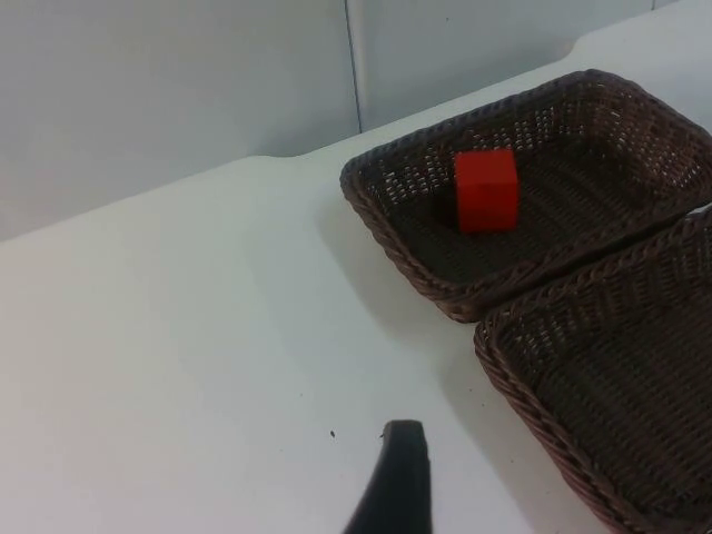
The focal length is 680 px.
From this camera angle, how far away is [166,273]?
62.3 cm

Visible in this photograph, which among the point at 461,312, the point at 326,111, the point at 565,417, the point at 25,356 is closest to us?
the point at 565,417

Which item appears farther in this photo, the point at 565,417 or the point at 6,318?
the point at 6,318

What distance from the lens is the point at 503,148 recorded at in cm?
63.9

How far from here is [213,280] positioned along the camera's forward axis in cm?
61.1

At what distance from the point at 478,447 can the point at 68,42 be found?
0.463m

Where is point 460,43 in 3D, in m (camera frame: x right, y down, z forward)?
(0.109, -0.258, 0.750)

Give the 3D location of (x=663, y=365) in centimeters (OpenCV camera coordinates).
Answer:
(21.8, 6.1, 49.4)

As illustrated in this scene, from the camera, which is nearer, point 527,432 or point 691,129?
point 527,432

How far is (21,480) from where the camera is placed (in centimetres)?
49.6

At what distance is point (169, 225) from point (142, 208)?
0.139 ft

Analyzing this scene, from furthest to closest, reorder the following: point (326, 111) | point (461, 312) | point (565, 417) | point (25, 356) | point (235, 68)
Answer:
point (326, 111), point (235, 68), point (25, 356), point (461, 312), point (565, 417)

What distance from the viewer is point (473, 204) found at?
0.566 meters

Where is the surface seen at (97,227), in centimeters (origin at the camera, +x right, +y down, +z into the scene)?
(-25.8, -5.1, 67.4)

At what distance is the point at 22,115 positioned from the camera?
59.7 centimetres

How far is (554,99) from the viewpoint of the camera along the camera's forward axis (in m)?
0.639

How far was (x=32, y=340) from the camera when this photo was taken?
0.583m

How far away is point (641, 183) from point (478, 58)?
0.842ft

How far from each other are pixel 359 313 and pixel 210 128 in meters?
0.260

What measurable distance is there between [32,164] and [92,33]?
0.447 feet

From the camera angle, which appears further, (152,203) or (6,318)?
(152,203)

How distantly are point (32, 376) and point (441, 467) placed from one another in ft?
1.102

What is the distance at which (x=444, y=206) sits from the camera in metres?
0.621
